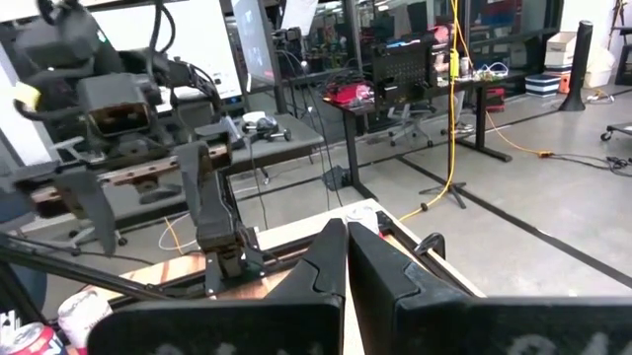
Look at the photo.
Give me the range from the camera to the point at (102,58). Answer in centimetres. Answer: About 30.7 centimetres.
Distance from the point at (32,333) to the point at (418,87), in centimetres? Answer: I get 243.5 centimetres.
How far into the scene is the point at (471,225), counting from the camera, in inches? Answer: About 85.5 inches.
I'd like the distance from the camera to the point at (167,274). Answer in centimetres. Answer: Looks like 74.7 centimetres.
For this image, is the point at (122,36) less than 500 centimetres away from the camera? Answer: yes
